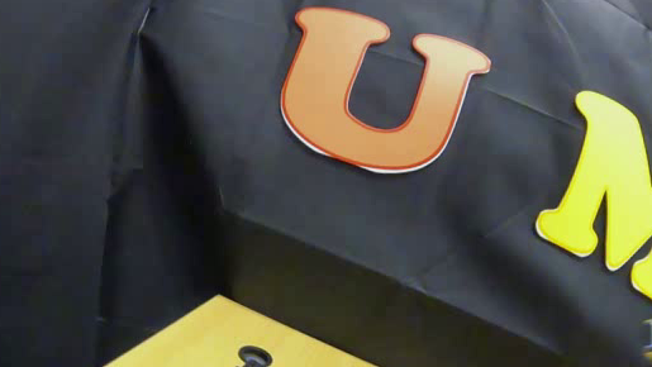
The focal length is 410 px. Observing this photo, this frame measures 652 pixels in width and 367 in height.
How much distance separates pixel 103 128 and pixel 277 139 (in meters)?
0.309

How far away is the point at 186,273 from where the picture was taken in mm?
737

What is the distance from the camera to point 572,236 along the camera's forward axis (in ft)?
1.850

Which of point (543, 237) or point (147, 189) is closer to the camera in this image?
point (543, 237)

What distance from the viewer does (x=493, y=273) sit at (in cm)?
59.5

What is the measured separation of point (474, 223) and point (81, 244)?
2.212ft

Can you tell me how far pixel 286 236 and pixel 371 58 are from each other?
1.220 feet

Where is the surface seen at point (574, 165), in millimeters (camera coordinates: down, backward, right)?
(-66, -575, 403)

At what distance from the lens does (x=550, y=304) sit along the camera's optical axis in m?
0.566

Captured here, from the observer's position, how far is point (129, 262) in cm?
70.8

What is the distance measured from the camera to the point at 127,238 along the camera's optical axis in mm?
706

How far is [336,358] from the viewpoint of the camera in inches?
25.04

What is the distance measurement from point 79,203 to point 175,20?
0.424 m

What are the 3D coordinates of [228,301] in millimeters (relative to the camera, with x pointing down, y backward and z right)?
(250, -711, -182)

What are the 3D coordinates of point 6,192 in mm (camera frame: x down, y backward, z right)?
(-19, -488, -480)

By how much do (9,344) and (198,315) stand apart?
361mm

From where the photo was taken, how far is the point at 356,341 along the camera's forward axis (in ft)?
2.173

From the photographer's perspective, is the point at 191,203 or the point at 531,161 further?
the point at 191,203

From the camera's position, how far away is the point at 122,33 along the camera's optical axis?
2.077ft

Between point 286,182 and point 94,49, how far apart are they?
16.88 inches

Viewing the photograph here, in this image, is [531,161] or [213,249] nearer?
[531,161]
